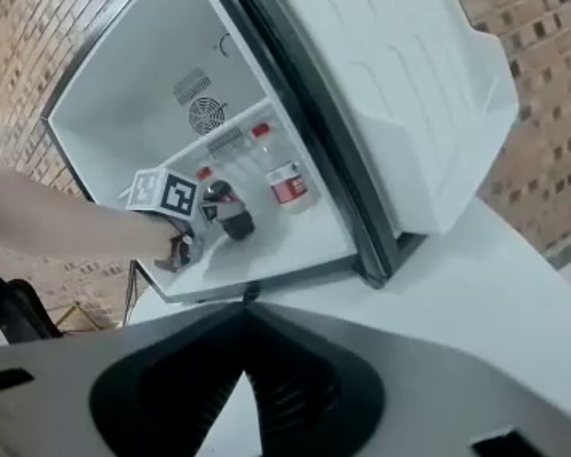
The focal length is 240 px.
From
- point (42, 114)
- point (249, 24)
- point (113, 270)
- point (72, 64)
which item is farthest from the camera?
point (113, 270)

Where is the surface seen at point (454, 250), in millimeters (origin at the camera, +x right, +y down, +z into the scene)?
(205, 34, 276)

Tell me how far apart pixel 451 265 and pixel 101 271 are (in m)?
1.355

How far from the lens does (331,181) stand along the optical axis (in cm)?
22.5

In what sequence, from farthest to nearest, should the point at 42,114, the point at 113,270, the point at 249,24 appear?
the point at 113,270
the point at 42,114
the point at 249,24

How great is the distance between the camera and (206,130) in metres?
0.442

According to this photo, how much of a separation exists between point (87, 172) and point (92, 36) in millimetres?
239

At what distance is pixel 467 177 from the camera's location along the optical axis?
0.234m

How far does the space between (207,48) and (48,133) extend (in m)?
0.345

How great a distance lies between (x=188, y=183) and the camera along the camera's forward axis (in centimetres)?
33.6

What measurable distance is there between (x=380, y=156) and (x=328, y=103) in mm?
68

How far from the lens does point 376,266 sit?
0.269 meters

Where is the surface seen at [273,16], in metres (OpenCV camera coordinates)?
(-0.004, -0.166, 0.147)

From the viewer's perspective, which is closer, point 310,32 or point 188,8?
point 310,32

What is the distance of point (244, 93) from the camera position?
0.395 metres

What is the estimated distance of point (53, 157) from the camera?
709 mm

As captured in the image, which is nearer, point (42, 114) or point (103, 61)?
point (103, 61)

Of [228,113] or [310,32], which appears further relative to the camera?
[228,113]

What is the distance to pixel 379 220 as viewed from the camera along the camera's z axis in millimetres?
238

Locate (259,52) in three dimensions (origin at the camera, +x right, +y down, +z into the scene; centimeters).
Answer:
(-1.8, -14.6, 16.7)

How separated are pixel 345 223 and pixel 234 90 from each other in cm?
32.6

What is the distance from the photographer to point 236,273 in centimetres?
40.0

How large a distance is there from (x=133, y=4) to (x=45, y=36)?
0.832 meters
